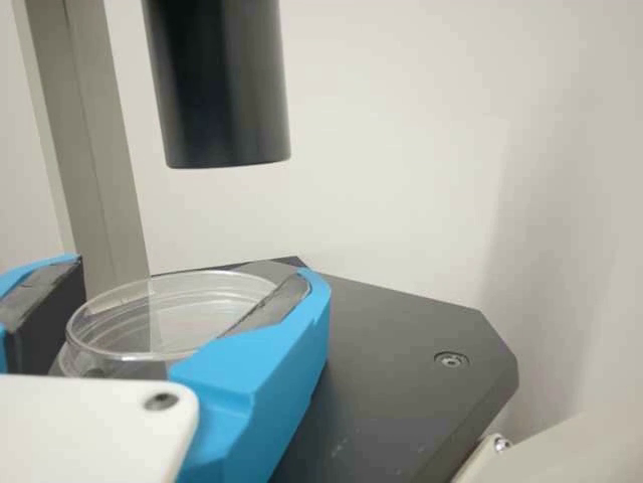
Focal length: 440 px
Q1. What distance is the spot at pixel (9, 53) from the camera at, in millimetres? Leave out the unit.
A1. 723

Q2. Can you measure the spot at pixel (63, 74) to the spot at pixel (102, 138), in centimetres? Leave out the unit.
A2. 3.4

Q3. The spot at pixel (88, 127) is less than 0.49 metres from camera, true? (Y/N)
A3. Y

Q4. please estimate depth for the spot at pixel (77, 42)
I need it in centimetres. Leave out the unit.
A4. 21.9

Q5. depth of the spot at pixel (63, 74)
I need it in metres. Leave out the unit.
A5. 0.219

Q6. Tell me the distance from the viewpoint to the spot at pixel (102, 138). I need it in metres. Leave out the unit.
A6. 0.236

